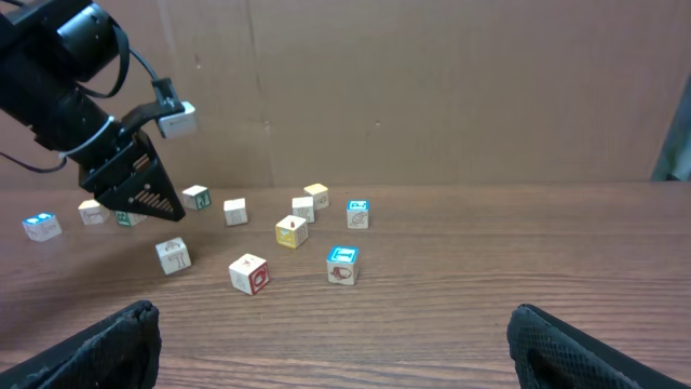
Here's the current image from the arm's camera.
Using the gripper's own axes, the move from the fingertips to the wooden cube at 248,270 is 4.0 in left, 6.3 in down and 9.3 in forward.
